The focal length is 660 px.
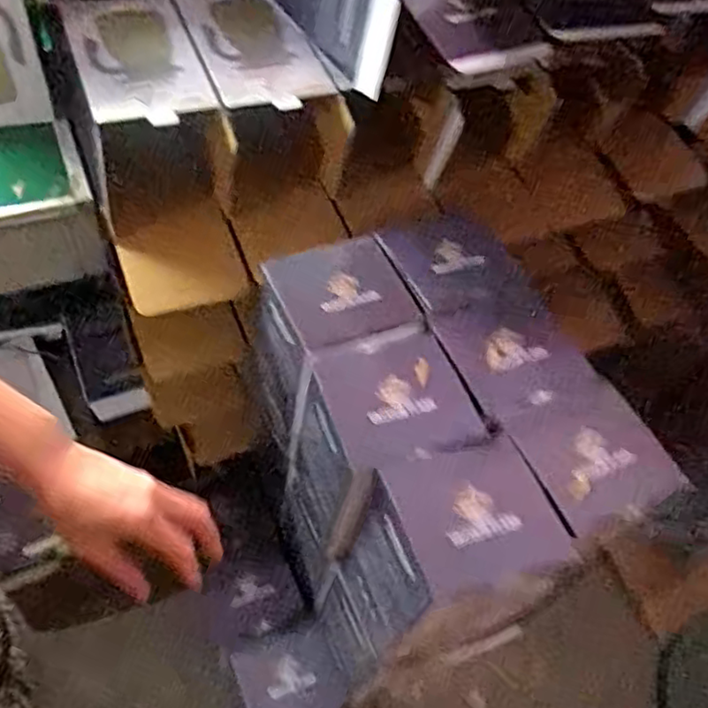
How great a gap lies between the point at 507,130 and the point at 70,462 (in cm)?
85.8

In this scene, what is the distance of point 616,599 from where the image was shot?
4.895 feet

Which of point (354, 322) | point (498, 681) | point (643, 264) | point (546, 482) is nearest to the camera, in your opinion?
point (546, 482)

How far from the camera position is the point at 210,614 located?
1.13 meters

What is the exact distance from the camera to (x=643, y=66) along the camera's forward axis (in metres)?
0.96

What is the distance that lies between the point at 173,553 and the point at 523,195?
885 mm

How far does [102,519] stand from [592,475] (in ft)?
1.76

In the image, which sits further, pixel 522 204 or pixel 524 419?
pixel 522 204

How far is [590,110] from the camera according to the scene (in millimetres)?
1021

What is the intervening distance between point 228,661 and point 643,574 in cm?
91.9

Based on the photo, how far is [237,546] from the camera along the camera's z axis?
116.5 centimetres

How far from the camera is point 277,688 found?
1062 millimetres

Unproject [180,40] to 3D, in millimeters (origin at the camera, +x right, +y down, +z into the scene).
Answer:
(-247, -442, 941)

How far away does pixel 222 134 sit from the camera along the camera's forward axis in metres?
0.88

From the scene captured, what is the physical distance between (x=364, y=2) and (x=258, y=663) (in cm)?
102.0

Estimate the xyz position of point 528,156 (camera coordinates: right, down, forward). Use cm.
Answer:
(27.2, -30.8, 108.9)

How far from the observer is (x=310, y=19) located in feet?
3.16

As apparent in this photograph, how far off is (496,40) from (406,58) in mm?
116

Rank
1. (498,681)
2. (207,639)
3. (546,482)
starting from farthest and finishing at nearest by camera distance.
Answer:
(498,681) → (207,639) → (546,482)

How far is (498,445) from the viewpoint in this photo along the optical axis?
75.0 centimetres

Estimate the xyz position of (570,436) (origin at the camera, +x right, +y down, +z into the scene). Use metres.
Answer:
(0.245, 0.096, 0.772)

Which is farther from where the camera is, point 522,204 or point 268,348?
point 522,204

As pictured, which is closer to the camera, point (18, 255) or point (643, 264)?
point (18, 255)
